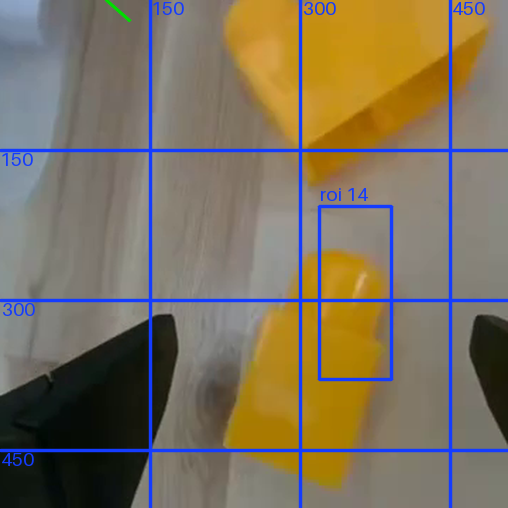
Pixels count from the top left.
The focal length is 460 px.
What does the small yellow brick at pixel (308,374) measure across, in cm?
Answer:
approximately 3.4 centimetres
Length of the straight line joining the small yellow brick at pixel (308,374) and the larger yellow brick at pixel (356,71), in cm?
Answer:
approximately 8.4 centimetres
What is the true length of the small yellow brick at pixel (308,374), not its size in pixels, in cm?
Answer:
approximately 6.3 centimetres
